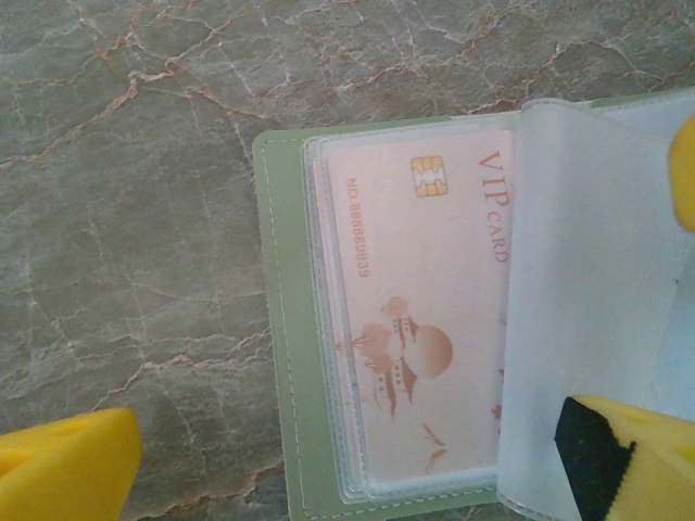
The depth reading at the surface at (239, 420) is 4.5 inches.
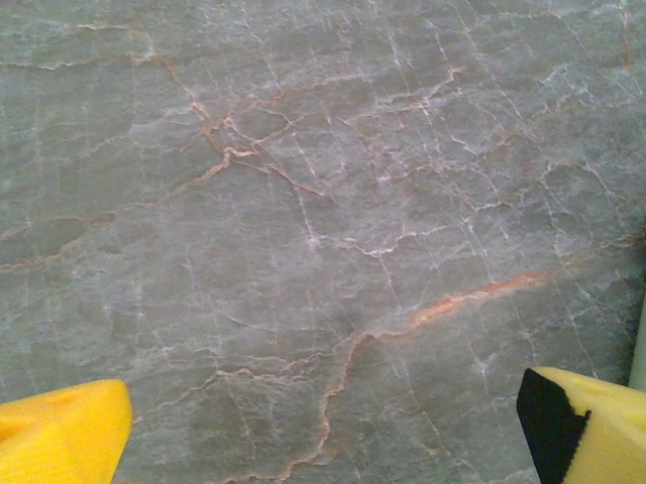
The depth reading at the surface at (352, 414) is 5.6 inches.
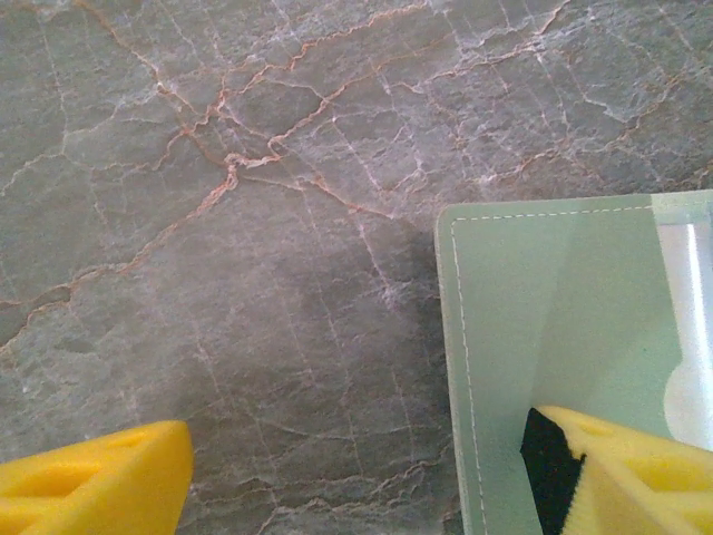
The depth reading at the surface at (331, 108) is 4.6 inches.
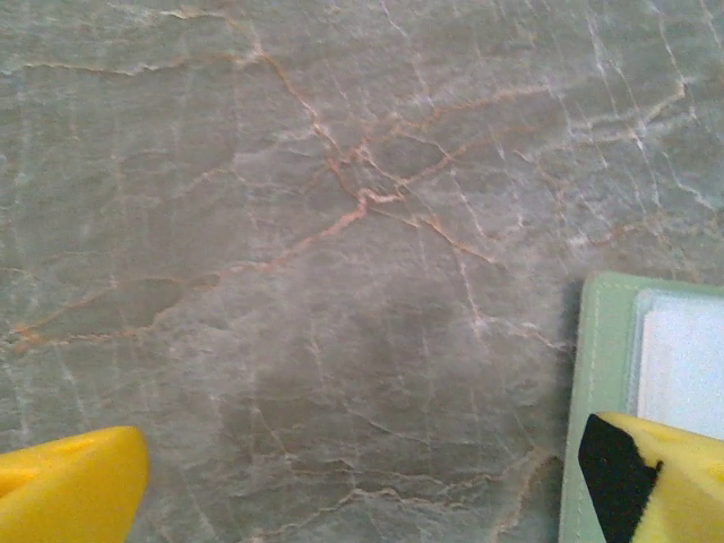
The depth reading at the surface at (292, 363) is 5.5 inches.
